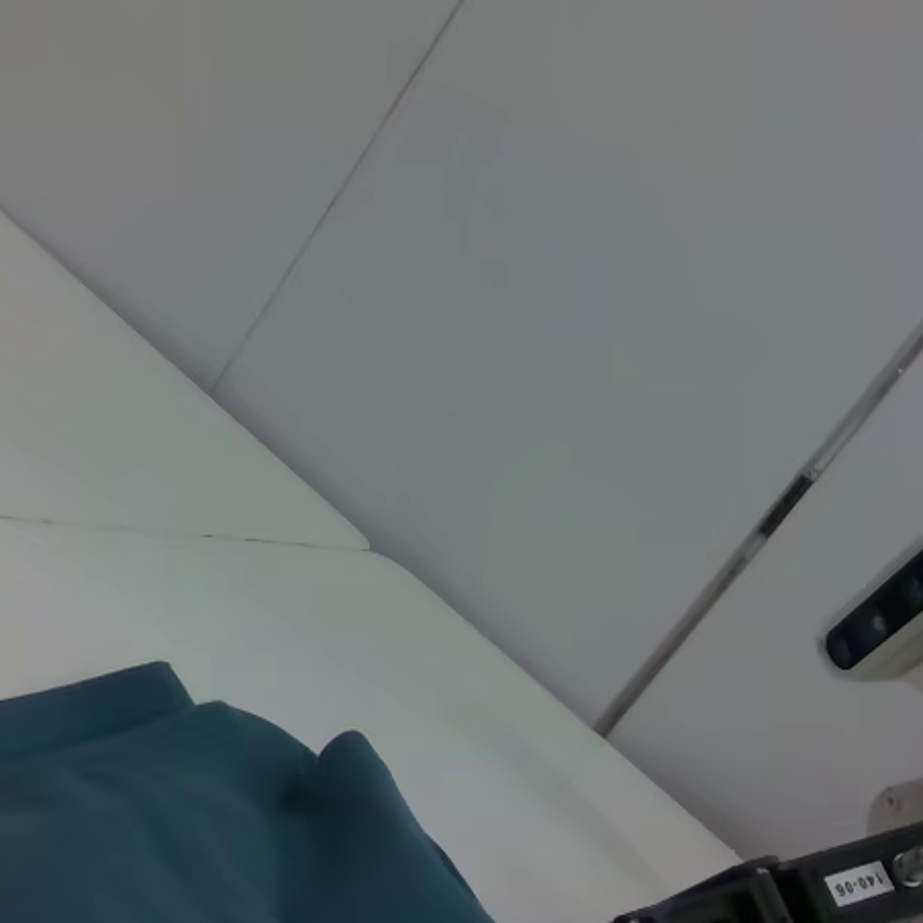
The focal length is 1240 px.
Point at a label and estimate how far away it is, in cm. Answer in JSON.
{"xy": [862, 883], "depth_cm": 40.0}
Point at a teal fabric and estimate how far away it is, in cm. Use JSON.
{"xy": [109, 826], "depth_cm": 36.7}
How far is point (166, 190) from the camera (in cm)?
98.9
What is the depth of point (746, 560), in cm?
75.3
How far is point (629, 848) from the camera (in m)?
0.643
